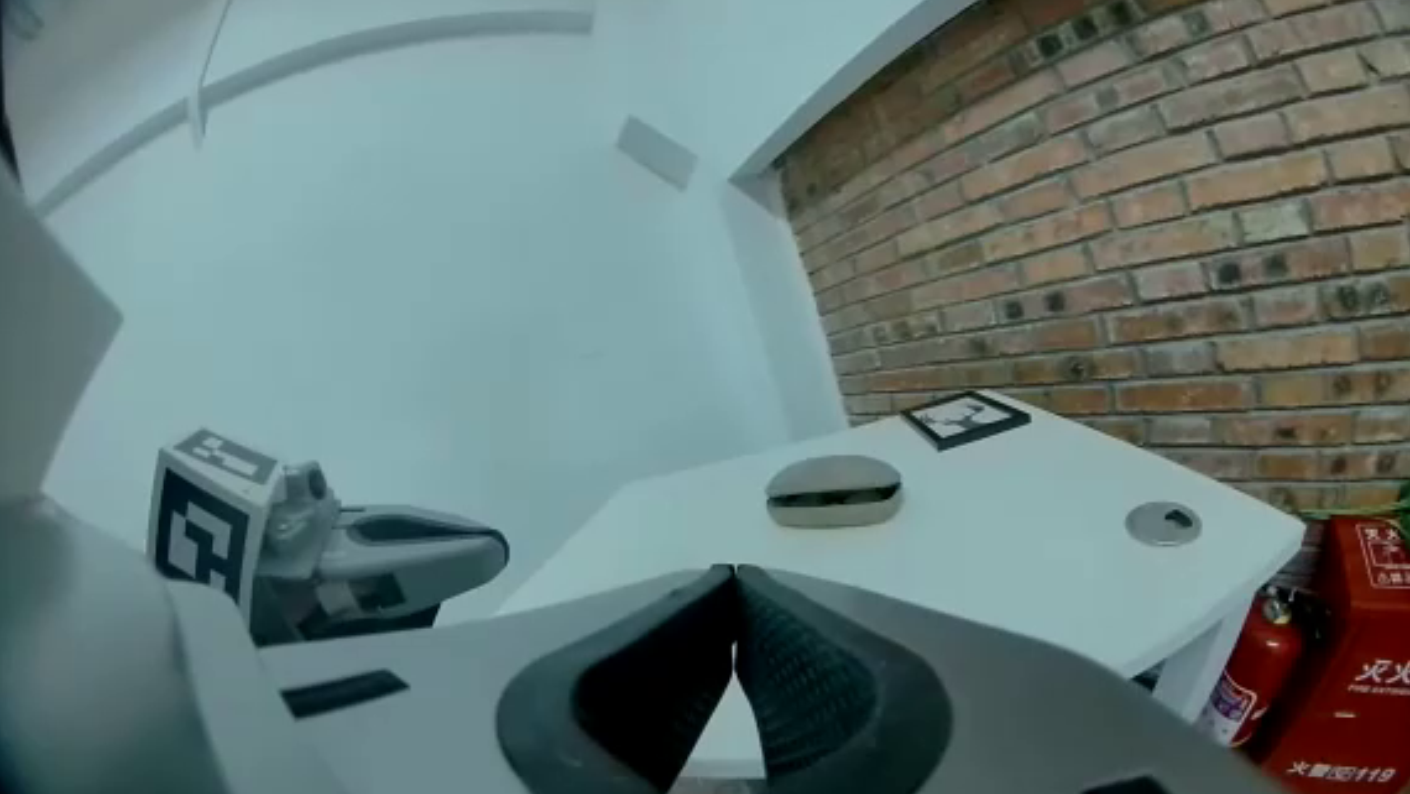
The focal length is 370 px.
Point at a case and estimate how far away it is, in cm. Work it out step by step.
Position in the image: (832, 488)
Opposite edges: (765, 492), (901, 492)
Span in the image = 901 − 765 = 136 px
Real span ≈ 15.7 cm
Distance = focal length × real span / span in the image = 370 × 15.7 / 136 = 42.7 cm
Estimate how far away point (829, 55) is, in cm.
56.2
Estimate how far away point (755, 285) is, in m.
0.95
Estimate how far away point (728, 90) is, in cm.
80.9
